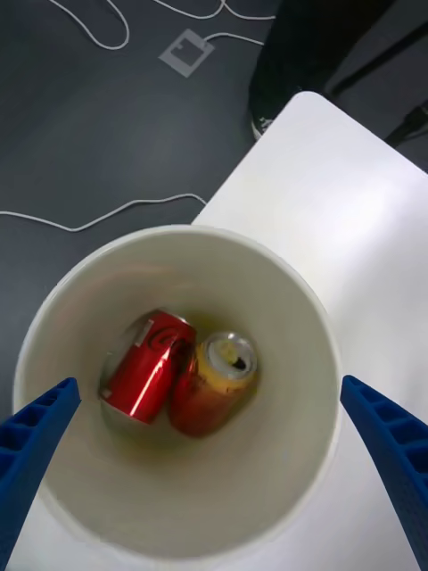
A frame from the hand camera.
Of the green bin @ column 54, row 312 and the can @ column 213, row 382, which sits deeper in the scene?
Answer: the can
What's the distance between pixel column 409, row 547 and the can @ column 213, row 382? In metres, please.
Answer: 0.379 m
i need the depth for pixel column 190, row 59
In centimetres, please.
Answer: 155.1 cm
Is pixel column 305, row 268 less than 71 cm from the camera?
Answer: yes
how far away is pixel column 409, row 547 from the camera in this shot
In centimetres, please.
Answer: 45.0 cm
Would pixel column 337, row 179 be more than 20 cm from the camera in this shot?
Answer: yes
